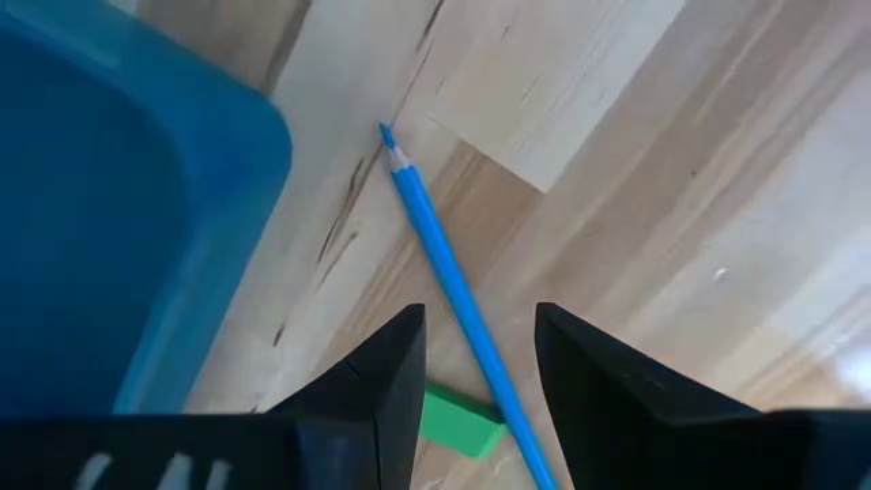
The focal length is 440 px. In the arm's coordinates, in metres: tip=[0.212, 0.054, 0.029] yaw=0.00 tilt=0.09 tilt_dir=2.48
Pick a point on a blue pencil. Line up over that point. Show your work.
Blue pencil: pixel (449, 278)
Where the gripper would land: (484, 262)
Error right in the image: about -0.012 m
Error up in the image: about -0.004 m
Image right, in the arm's axes = (cos(yaw), sin(yaw)) = (cos(0.00), sin(0.00)) = (1.000, 0.000)
Image up, in the arm's axes = (-sin(yaw), cos(yaw)) = (0.000, 1.000)
Move = error right * image right + error up * image up = -0.012 * (1.000, 0.000) + (-0.004) * (0.000, 1.000) = (-0.012, -0.004) m
Target = tip + move = (0.212, 0.054) + (-0.012, -0.004) = (0.200, 0.050) m
Distance to move = sqrt((-0.012)^2 + (-0.004)^2) = 0.013 m
Lined up before moving (within 0.02 m)? 0.013 < 0.02, so yes
